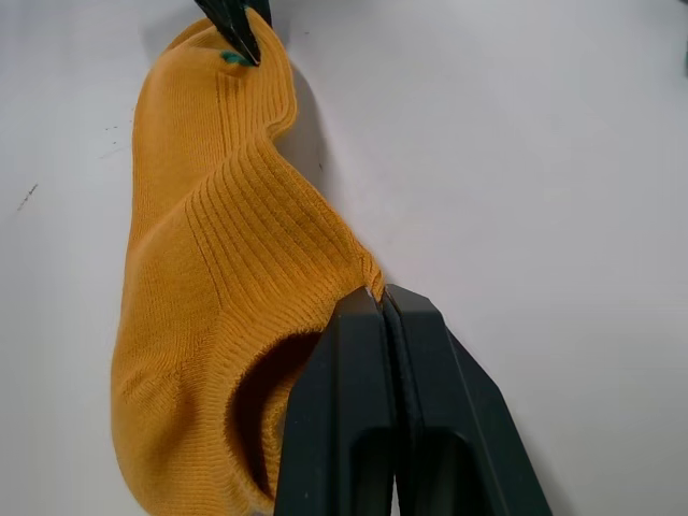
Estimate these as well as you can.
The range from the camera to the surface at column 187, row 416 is 106 mm.
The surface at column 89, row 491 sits 113 mm from the camera.
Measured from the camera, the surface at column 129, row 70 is 205 mm away.
